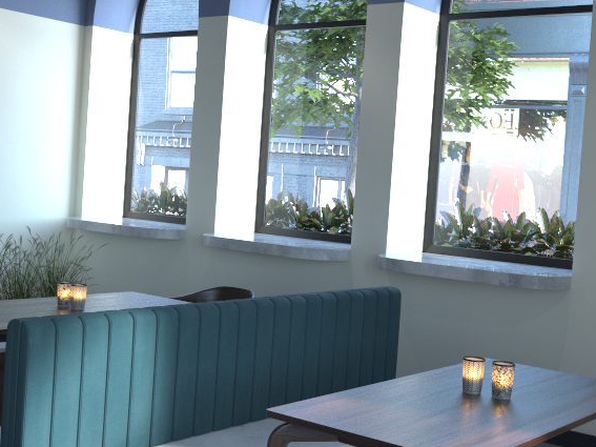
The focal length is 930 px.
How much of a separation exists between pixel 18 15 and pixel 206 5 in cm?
164

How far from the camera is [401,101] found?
20.5 ft

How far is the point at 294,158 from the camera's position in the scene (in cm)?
739

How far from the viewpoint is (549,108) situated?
6.07 m

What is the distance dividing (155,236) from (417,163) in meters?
2.19

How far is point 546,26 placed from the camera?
609cm

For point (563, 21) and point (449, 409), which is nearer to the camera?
point (449, 409)

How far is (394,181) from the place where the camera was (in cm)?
627

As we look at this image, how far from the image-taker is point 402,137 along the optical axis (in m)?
6.30

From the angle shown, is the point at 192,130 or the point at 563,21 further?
the point at 192,130

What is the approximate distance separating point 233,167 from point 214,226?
0.50 meters

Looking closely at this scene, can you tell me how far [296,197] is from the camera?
7.37 meters

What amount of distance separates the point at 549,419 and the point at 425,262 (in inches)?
111

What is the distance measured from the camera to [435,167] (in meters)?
6.57

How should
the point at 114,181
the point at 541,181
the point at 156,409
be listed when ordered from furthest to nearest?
the point at 114,181 > the point at 541,181 > the point at 156,409

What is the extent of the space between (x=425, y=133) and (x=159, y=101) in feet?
9.34

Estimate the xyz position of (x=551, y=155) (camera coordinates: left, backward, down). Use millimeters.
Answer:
(-1652, -6060, -446)

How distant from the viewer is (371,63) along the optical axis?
6.34 m

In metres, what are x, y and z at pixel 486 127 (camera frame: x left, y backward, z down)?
(-1.29, -6.35, -0.65)

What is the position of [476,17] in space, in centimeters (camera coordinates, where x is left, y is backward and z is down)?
(-123, -638, -141)

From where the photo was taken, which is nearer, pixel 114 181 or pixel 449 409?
pixel 449 409

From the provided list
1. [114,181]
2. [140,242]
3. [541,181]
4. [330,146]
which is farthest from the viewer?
[114,181]

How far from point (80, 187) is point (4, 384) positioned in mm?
5408
